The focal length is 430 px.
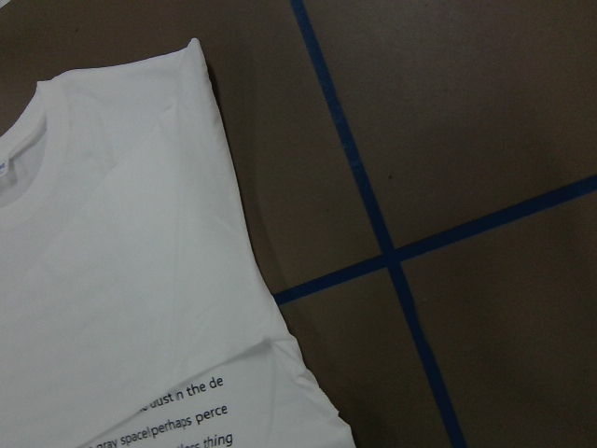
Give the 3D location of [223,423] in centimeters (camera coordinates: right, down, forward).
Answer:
(-6.2, 16.4, 35.2)

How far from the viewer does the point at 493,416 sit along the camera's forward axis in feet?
0.97

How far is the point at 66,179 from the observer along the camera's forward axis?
42.6 cm

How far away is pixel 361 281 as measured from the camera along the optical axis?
0.33 metres

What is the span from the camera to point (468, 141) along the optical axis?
1.018 ft

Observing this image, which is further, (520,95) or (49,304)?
(49,304)

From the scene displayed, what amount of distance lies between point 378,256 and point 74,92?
0.34 m

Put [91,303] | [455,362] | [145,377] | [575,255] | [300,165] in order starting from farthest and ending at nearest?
[91,303] > [145,377] > [300,165] > [455,362] > [575,255]

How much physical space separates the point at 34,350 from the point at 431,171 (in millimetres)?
409

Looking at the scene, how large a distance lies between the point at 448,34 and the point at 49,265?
415 millimetres

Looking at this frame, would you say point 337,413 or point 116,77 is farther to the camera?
point 116,77

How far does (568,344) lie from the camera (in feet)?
0.94

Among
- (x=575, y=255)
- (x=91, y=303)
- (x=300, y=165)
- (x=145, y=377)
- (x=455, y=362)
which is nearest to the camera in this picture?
(x=575, y=255)

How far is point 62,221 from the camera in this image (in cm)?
42.4

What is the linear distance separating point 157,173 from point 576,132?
0.33m

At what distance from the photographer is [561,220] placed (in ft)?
0.95

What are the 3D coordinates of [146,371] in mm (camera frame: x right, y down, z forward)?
(-133, 129, 374)

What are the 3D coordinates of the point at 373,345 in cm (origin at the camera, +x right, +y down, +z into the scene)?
(5.6, 9.3, 32.5)

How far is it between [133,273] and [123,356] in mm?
74

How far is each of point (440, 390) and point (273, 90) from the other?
0.27 metres

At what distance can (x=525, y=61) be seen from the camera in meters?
0.30

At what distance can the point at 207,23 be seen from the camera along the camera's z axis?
38.5cm

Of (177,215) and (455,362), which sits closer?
(455,362)
